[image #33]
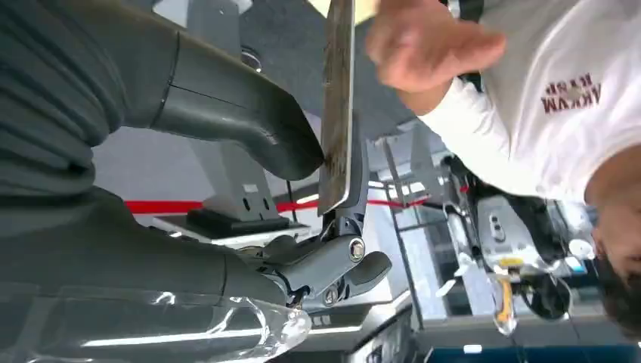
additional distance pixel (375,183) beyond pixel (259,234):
4.71 metres
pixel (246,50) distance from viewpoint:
1.74 metres
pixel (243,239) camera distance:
1.02 metres
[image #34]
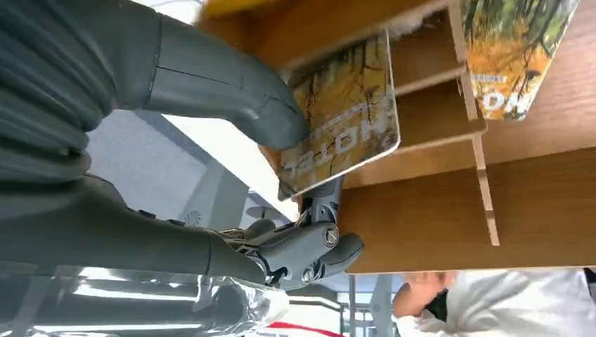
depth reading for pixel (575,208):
0.17 metres
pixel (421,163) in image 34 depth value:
0.23 metres
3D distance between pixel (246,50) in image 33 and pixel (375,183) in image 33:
4.32 metres
